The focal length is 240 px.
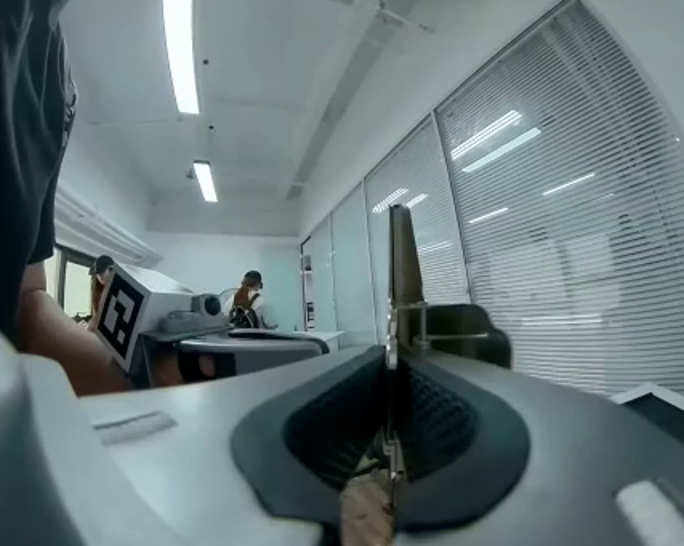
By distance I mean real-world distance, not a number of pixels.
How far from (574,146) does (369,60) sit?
7.771 ft

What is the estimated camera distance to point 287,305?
4.726 m

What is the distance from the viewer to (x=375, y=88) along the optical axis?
202.8 cm

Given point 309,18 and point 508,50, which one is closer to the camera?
point 508,50

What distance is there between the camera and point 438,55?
46.47 inches

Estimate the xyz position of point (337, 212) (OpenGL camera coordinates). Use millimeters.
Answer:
(-77, 811, -3184)

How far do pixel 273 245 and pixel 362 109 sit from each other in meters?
3.195

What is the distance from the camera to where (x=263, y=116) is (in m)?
2.807

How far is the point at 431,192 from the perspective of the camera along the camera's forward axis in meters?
1.455

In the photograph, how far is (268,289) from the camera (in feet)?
15.405

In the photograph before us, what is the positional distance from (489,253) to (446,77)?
120.9cm

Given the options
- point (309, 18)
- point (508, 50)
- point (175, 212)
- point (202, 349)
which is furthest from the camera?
point (175, 212)

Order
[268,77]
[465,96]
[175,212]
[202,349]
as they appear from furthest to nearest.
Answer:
[175,212] > [268,77] > [465,96] > [202,349]

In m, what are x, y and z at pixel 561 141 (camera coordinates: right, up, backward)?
(0.905, 0.515, -0.646)

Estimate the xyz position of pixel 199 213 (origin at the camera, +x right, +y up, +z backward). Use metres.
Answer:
(-2.855, 1.062, -4.477)

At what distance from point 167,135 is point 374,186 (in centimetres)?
320.8

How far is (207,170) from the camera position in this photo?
9.793 feet

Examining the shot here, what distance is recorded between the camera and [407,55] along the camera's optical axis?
1.495m

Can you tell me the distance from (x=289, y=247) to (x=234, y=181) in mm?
1674

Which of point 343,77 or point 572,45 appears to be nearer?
point 572,45

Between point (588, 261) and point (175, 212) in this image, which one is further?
point (175, 212)

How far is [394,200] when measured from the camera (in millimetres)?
1887

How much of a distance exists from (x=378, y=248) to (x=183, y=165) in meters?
3.799
